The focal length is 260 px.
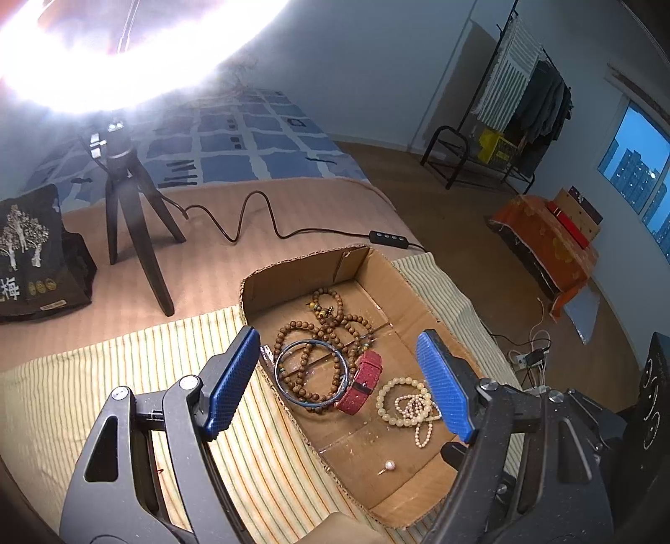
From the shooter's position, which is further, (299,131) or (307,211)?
(299,131)

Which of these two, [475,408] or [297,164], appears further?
[297,164]

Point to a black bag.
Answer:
(34, 251)

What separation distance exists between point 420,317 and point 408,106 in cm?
186.8

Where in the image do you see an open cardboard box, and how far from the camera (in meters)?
(293, 272), 0.267 meters

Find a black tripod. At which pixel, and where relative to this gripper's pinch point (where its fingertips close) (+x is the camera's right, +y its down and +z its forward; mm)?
[130, 218], offset (-193, -78, 53)

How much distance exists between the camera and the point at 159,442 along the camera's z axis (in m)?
0.15

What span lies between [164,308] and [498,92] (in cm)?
206.9

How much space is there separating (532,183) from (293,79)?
104.21 inches

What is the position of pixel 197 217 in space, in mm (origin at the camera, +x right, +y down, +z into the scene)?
(-213, -71, 351)

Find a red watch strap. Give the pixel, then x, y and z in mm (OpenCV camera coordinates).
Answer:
[361, 383], at (21, 97, 193)

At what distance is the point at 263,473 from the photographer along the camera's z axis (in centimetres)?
16.3

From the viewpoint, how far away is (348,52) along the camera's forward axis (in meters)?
1.15

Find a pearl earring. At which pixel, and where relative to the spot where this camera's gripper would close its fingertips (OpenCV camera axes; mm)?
[390,465], offset (52, 158, 56)

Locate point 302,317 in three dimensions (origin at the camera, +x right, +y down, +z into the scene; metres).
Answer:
(-0.037, 0.059, 0.281)

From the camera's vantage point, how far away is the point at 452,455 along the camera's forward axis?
0.11 metres

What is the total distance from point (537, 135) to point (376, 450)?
7.484 feet

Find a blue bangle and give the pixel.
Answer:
(312, 373)

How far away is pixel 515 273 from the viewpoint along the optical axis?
1165mm

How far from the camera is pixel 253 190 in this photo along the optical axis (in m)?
0.43

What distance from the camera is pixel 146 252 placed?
0.21m

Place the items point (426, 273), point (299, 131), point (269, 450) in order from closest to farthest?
point (269, 450)
point (426, 273)
point (299, 131)

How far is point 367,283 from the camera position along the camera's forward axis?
327 mm
